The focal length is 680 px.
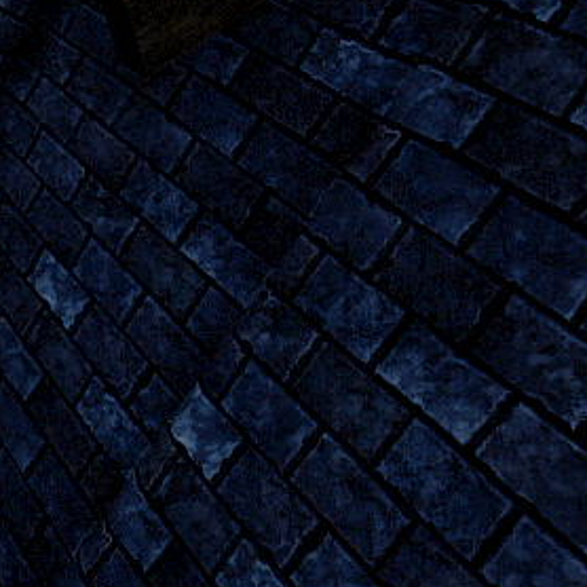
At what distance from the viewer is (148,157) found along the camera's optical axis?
2515 millimetres

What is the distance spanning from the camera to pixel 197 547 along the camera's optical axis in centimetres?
199

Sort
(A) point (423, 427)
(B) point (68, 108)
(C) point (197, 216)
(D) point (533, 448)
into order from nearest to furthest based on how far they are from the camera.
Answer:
(D) point (533, 448), (A) point (423, 427), (C) point (197, 216), (B) point (68, 108)

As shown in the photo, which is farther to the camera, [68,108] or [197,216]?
[68,108]

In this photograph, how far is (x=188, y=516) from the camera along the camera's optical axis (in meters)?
2.01

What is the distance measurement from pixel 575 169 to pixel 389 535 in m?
0.95

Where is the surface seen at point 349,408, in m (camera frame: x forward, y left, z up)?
(1.83, -0.13, -0.29)

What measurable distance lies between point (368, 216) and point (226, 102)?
822 mm

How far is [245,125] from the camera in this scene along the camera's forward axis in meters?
2.33

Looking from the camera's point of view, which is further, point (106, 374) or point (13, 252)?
point (13, 252)

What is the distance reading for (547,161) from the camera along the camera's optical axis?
168 centimetres

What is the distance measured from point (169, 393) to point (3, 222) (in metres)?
1.22

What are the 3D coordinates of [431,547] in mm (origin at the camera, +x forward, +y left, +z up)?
(1713, -296, -574)

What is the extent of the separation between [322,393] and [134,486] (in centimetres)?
71

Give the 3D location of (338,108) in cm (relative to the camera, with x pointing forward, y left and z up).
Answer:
(217, -13, 60)

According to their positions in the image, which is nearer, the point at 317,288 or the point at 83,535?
the point at 317,288

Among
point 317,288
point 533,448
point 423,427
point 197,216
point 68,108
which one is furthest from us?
point 68,108

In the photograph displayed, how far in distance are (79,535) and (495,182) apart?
185 cm

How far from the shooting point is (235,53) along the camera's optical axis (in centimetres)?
238

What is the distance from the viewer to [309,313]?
6.27 feet

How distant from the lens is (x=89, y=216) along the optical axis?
2.62 meters

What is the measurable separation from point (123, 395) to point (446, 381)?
1.21 metres

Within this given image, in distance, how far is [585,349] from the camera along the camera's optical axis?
1.62 m
